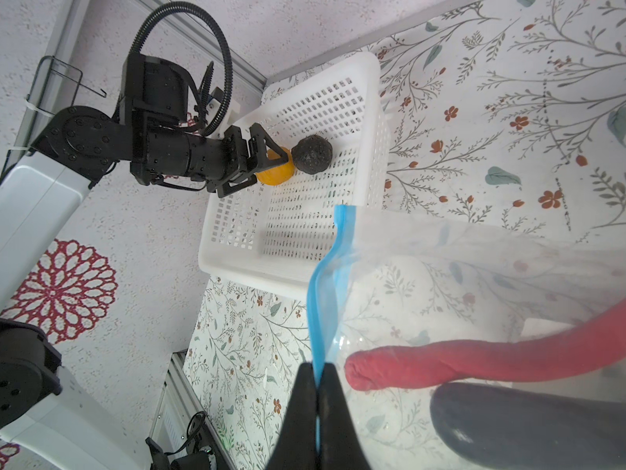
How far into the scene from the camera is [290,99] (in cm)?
38.4

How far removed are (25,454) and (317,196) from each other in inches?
30.36

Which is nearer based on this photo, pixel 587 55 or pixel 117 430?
pixel 587 55

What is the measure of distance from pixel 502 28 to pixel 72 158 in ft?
1.580

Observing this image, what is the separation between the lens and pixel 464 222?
0.896 feet

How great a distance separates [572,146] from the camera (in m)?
0.225

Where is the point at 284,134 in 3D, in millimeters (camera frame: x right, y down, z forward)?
(-50, -169, 469)

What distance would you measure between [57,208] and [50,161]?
44 mm

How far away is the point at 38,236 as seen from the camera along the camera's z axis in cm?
26.5

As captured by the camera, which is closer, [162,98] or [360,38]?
[162,98]

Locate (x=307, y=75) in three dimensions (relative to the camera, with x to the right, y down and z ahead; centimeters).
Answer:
(-1.1, -31.9, 55.2)

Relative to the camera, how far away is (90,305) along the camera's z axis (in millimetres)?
586

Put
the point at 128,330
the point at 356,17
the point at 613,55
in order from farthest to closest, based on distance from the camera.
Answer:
the point at 128,330, the point at 356,17, the point at 613,55

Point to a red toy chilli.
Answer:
[515, 357]

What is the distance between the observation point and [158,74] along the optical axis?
0.302m

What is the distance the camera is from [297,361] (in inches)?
15.79

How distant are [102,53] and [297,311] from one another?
61.4cm

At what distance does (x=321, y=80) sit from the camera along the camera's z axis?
334mm
